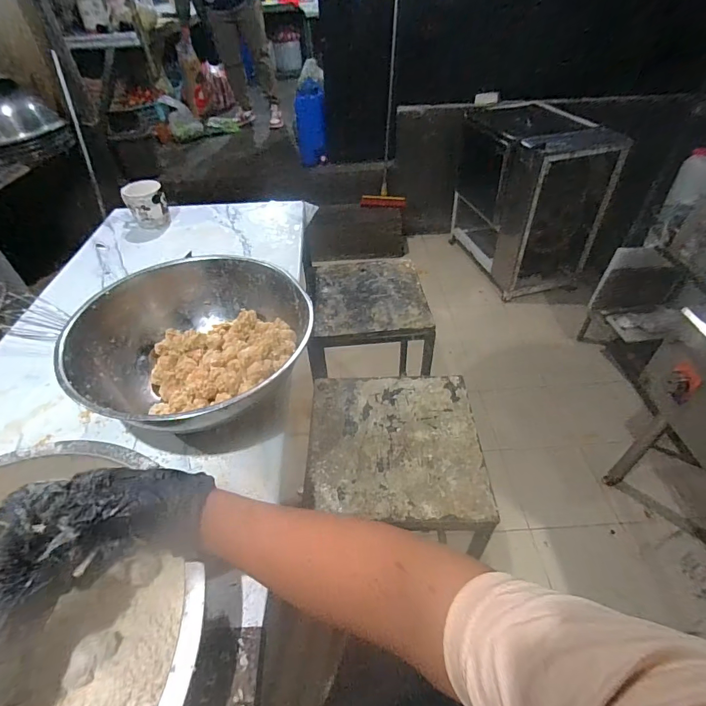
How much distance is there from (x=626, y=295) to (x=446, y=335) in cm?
78.1

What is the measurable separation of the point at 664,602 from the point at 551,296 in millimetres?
1471

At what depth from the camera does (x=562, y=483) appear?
147.7 cm

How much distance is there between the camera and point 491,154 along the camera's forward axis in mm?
2240

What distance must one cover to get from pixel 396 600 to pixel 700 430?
94.1 cm

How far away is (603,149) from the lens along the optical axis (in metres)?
1.706

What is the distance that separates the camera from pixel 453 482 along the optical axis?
63.6cm

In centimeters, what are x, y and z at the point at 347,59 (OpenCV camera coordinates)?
(-3.4, -170.2, 228.1)

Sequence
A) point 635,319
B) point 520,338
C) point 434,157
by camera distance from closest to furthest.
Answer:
point 635,319, point 520,338, point 434,157

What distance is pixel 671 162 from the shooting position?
1.644 m

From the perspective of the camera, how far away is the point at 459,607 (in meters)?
0.247

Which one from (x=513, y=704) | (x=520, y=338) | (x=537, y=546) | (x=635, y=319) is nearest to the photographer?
(x=513, y=704)

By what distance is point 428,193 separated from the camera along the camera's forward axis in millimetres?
2597

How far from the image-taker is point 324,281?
1057mm

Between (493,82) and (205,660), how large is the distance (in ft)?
8.994

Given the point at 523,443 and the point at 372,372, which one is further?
the point at 372,372

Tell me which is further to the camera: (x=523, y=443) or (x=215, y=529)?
(x=523, y=443)

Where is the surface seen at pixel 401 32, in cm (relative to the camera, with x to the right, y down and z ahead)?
(25.8, -169.8, 207.8)

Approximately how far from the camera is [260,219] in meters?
1.003

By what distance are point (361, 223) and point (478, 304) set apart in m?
1.021

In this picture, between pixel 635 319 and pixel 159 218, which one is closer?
pixel 159 218

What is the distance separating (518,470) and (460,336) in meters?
0.717

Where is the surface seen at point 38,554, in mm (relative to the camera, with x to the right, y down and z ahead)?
(-254, 162, 317)
